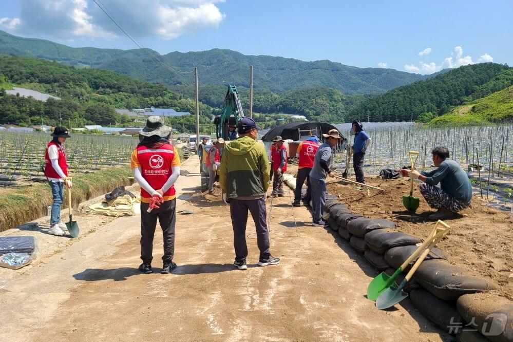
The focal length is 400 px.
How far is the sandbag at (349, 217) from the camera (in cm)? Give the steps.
Endpoints: (339, 226), (356, 213)
Actual size ≈ 30.1 cm
Apparent size = √((356 − 339)² + (226 − 213)²) = 21 px
Depth = focal length × actual size / apparent size = 400 × 30.1 / 21 = 573.3 cm
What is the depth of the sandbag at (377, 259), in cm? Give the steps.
Endpoints: (365, 250), (388, 268)
Actual size ≈ 32.1 cm
Apparent size = √((388 − 365)² + (268 − 250)²) = 29 px
Depth = focal length × actual size / apparent size = 400 × 32.1 / 29 = 442.8 cm
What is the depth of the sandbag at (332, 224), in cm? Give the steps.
Endpoints: (326, 219), (338, 230)
Actual size ≈ 24.6 cm
Apparent size = √((338 − 326)² + (230 − 219)²) = 16 px
Depth = focal length × actual size / apparent size = 400 × 24.6 / 16 = 615.0 cm
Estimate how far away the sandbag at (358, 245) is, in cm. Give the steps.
Endpoints: (349, 240), (366, 247)
Actual size ≈ 22.5 cm
Apparent size = √((366 − 349)² + (247 − 240)²) = 18 px
Depth = focal length × actual size / apparent size = 400 × 22.5 / 18 = 500.0 cm
